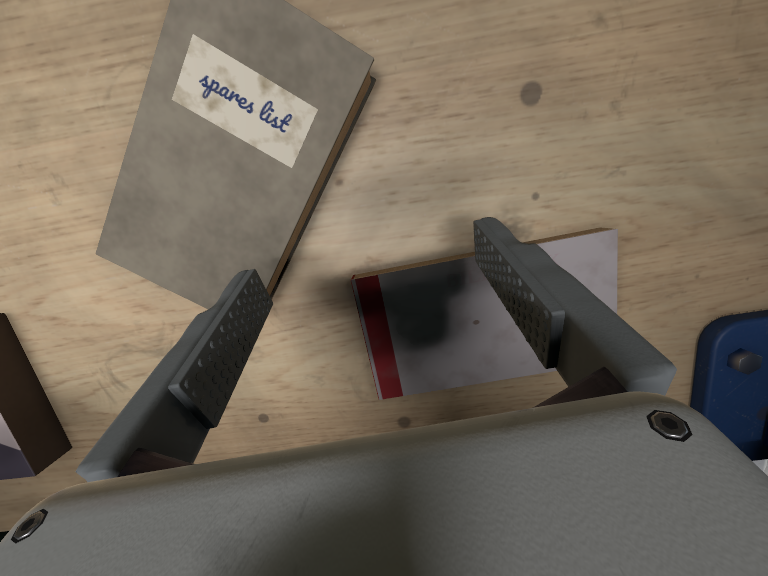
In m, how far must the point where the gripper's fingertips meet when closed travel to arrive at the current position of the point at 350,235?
0.075

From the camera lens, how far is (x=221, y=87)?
0.537 feet

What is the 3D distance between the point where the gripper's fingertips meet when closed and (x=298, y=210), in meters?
0.066

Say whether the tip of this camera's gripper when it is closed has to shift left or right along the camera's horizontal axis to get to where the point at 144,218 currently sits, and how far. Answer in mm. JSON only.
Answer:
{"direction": "left", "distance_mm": 139}

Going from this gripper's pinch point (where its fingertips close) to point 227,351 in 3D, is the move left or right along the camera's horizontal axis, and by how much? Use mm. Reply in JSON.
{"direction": "left", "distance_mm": 49}

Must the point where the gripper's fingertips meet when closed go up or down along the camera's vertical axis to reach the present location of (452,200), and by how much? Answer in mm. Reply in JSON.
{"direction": "up", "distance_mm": 50}

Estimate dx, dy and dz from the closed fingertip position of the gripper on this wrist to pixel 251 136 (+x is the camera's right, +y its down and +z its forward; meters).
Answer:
(-0.067, -0.075, 0.025)

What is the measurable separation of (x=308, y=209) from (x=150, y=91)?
0.103m

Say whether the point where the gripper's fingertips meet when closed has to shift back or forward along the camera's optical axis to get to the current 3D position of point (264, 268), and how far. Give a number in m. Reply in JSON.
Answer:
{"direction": "forward", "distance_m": 0.045}

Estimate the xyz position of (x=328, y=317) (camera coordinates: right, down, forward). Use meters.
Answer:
(-0.043, 0.023, 0.231)

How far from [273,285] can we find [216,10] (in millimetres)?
156

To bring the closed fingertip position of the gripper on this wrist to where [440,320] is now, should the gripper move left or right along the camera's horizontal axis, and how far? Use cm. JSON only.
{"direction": "right", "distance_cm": 4.9}

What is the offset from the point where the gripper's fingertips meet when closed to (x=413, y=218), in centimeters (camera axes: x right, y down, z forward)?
(2.9, -3.8, 6.5)

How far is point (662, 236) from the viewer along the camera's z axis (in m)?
0.211

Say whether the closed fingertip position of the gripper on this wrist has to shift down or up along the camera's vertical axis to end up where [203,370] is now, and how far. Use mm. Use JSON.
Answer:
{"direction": "down", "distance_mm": 38}

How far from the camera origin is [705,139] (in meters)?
0.194

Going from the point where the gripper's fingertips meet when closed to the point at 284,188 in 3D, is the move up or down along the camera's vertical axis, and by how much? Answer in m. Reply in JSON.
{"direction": "up", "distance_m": 0.048}

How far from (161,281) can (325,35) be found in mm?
176

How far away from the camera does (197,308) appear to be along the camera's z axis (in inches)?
9.07

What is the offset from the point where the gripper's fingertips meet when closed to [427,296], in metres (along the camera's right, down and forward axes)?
(0.039, 0.017, 0.063)
